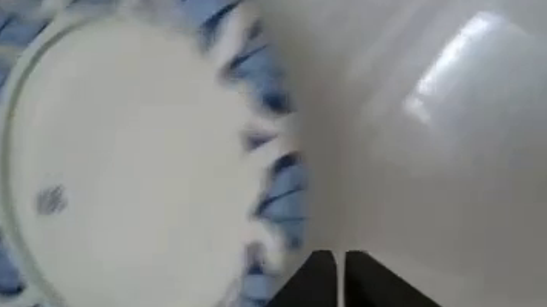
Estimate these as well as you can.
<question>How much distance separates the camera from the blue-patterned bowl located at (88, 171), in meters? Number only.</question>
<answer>0.209</answer>
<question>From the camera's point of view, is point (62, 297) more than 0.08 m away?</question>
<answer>yes</answer>
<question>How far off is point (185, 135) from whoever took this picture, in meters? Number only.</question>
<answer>0.187</answer>
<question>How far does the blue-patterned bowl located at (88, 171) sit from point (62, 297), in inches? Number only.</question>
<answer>2.2</answer>
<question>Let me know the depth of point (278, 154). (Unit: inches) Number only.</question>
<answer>5.2</answer>
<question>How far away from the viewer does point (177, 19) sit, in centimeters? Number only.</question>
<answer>17.7</answer>
